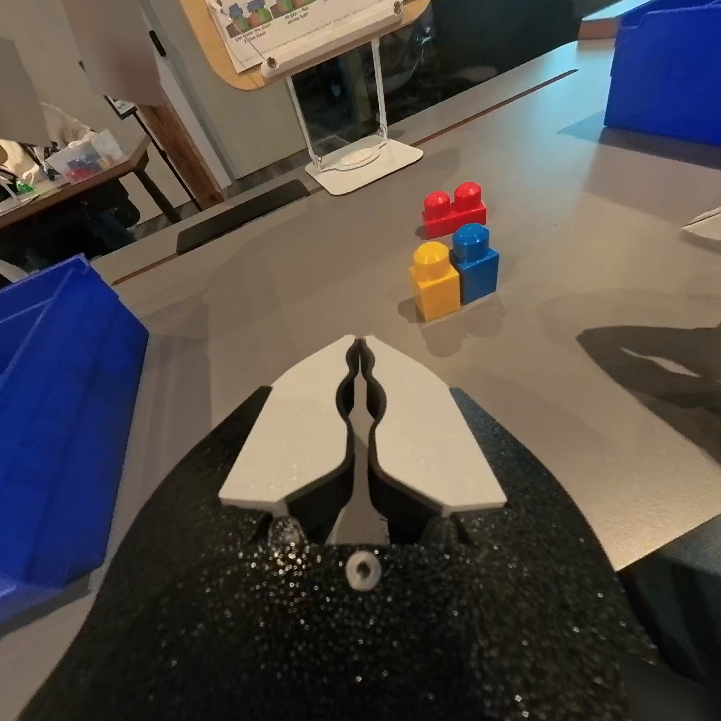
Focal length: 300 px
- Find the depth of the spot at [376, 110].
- ~292.3 cm
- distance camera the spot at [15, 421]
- ~18.3 cm
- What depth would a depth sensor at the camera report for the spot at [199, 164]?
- ~214.2 cm
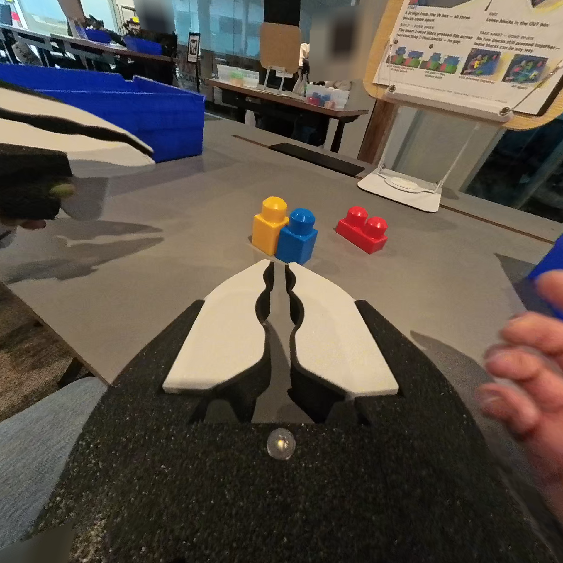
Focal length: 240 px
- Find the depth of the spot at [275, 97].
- ~176.2 cm
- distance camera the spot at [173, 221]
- ~29.3 cm
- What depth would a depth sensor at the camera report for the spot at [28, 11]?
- ~381.3 cm
